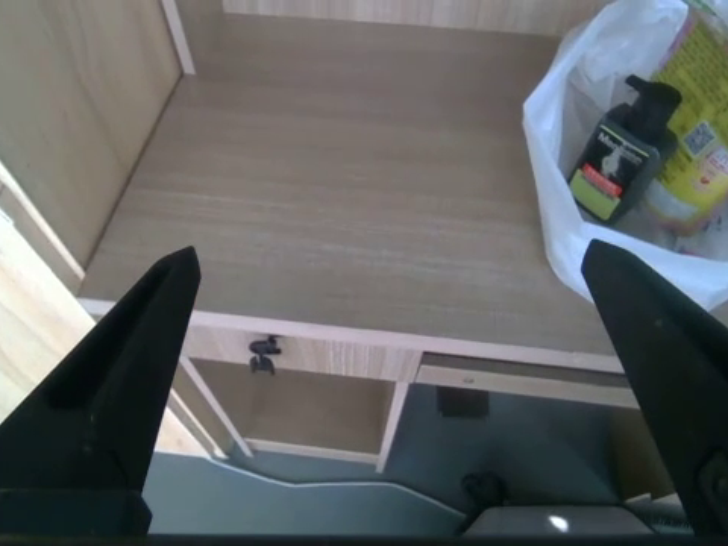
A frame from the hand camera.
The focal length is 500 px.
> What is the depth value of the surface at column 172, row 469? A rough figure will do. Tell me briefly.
Around 98 cm.
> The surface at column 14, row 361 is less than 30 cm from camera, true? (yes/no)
no
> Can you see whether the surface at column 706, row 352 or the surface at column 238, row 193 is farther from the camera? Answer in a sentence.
My answer is the surface at column 238, row 193.
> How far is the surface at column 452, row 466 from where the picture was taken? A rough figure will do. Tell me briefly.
Somewhere near 101 cm.
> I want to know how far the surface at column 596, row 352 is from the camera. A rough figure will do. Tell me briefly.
About 40 cm.
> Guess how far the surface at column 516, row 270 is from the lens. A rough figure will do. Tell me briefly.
Estimated at 45 cm.
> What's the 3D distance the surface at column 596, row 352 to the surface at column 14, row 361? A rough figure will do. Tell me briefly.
approx 64 cm
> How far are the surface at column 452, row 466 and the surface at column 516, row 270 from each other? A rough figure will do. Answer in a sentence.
They're about 69 cm apart.
